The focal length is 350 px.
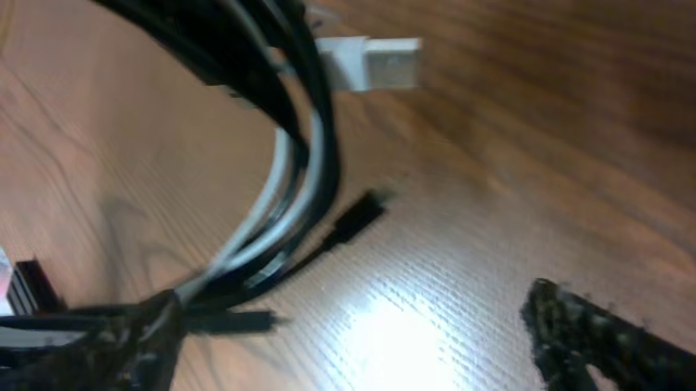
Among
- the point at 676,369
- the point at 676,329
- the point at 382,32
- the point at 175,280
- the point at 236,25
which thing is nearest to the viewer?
the point at 676,369

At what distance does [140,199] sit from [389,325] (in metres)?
0.295

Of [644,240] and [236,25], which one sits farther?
[644,240]

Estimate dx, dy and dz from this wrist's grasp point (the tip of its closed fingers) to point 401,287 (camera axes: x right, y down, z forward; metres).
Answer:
(0.035, 0.021, 0.117)

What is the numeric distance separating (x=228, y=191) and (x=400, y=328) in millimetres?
177

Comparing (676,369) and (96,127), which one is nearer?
(676,369)

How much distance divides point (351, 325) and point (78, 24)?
0.535m

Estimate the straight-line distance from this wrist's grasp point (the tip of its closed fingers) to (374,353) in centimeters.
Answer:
14.2

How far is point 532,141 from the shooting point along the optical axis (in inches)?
7.06

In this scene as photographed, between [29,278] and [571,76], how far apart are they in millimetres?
648

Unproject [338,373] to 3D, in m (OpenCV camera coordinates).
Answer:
(-0.004, 0.119, 0.232)

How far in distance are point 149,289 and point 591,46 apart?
401 mm

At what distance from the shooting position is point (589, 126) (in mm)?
167

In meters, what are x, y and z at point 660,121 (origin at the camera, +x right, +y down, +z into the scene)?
(0.139, -0.032, 0.154)

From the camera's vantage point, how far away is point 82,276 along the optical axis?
16.99 inches

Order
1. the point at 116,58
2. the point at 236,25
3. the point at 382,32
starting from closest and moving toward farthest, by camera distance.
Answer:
the point at 236,25 → the point at 382,32 → the point at 116,58

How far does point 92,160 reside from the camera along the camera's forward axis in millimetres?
430

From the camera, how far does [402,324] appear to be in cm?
21.1

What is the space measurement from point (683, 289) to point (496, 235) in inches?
2.98

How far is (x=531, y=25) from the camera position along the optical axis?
18.2 cm

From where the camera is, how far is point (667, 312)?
14.9cm

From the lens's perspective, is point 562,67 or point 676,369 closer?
point 676,369

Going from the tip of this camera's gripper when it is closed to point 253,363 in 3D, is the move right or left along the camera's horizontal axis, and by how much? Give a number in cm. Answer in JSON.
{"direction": "left", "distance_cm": 7.0}

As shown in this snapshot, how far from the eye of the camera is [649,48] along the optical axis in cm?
15.7

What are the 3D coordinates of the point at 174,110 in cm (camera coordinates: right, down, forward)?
(-16.6, -8.2, 34.4)

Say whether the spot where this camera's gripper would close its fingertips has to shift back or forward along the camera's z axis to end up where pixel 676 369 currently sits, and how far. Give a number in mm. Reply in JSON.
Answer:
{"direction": "back", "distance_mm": 40}

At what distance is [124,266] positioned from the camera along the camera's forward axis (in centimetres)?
37.9
